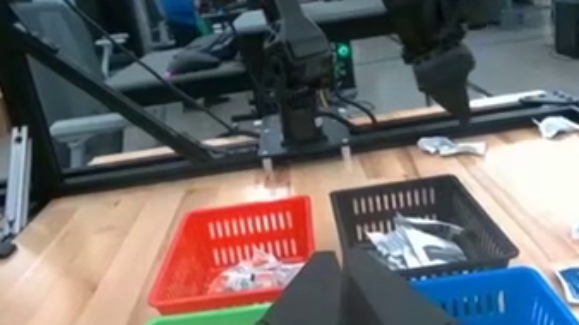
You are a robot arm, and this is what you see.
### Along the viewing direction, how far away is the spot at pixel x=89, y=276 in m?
approx. 0.538 m

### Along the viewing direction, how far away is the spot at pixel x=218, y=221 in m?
approx. 0.492 m

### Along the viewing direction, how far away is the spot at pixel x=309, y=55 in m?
approx. 0.703 m

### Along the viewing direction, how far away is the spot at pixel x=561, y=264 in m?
approx. 0.432 m

